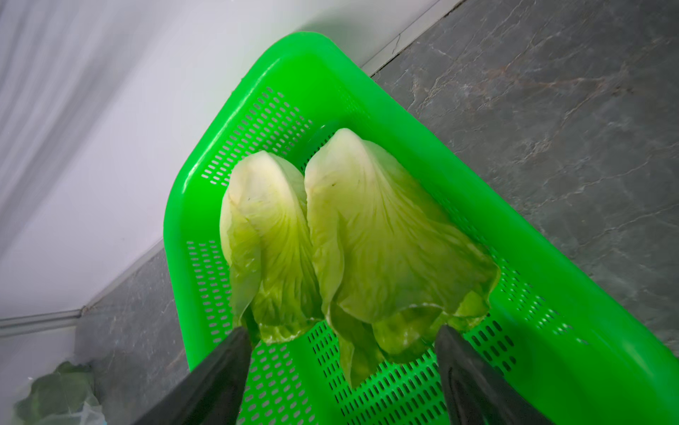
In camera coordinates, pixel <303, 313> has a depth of 0.172 m.
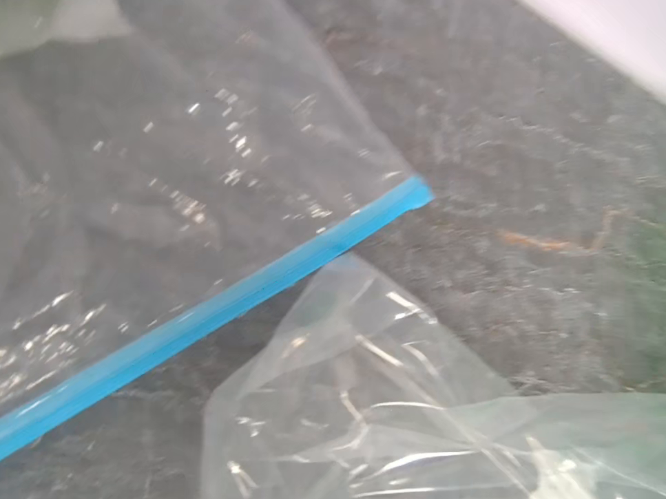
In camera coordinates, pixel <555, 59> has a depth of 0.357 m.
